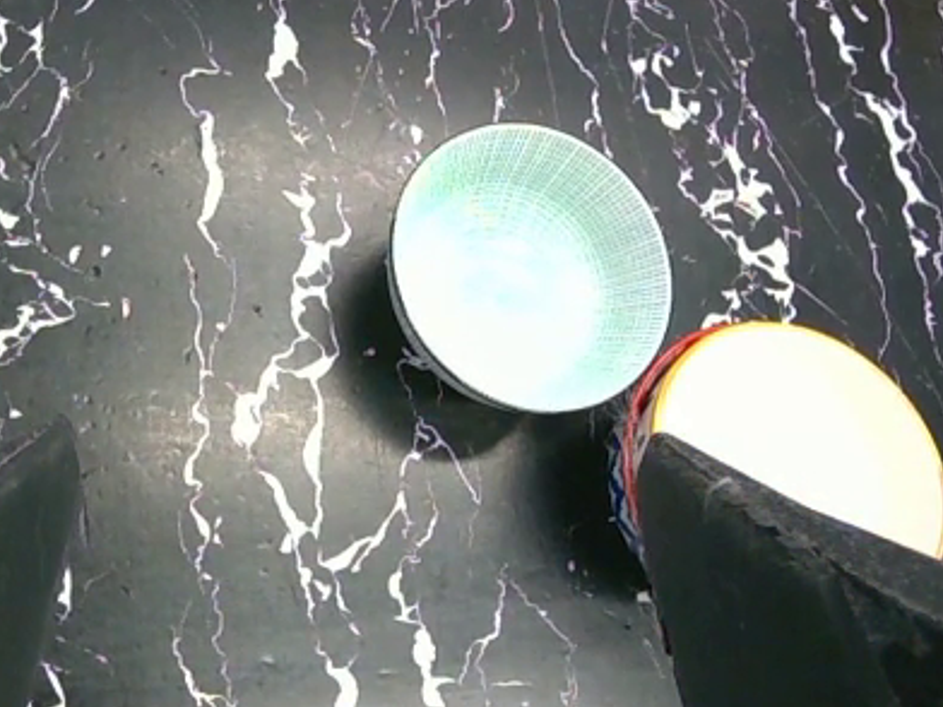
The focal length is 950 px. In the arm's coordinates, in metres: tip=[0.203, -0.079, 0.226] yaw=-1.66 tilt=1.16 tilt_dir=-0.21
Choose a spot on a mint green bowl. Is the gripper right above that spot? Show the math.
Mint green bowl: at (530, 270)
Where the gripper would land: (206, 524)
Error right in the picture ≈ 0.119 m
Error up in the picture ≈ 0.101 m
Picture right, in the arm's axes = (cos(yaw), sin(yaw)) = (cos(-1.66), sin(-1.66)) = (-0.089, -0.996)
Picture up, in the arm's axes = (-sin(yaw), cos(yaw)) = (0.996, -0.089)
Move = error right × picture right + error up × picture up = 0.119 × (-0.089, -0.996) + 0.101 × (0.996, -0.089) = (0.090, -0.128) m
New position = tip + move = (0.203, -0.079) + (0.090, -0.128) = (0.293, -0.207) m
Length of the move = √(0.090² + (-0.128)²) = 0.156 m
Lined up (within 0.02 m)? 0.156 ≥ 0.02, so no
